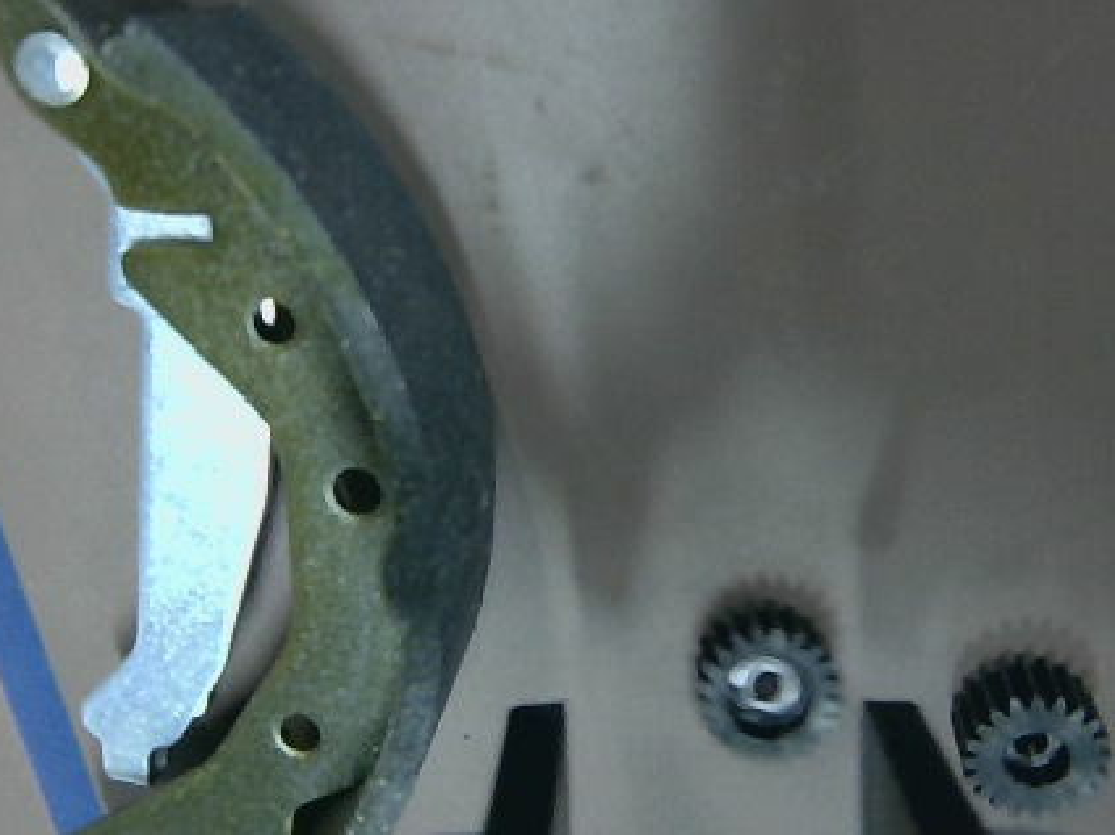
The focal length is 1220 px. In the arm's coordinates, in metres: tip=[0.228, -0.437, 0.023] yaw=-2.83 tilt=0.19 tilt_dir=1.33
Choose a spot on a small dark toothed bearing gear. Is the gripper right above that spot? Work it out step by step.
Small dark toothed bearing gear: at (764, 676)
Going straight down, the gripper lands at: (718, 659)
Offset right in the picture ≈ 0.007 m
Offset up in the picture ≈ -0.002 m
Picture right, in the arm's axes = (cos(yaw), sin(yaw)) = (cos(-2.83), sin(-2.83)) = (-0.952, -0.307)
Picture up, in the arm's axes = (-sin(yaw), cos(yaw)) = (0.307, -0.952)
Move = offset right · picture right + offset up · picture up = 0.007 · (-0.952, -0.307) + (-0.002) · (0.307, -0.952) = (-0.007, 0.000) m
Target = tip + move = (0.228, -0.437) + (-0.007, 0.000) = (0.221, -0.437) m
Distance to move = √((-0.007)² + 0.000²) = 0.007 m
Lined up (within 0.02 m)? 0.007 < 0.02, so yes
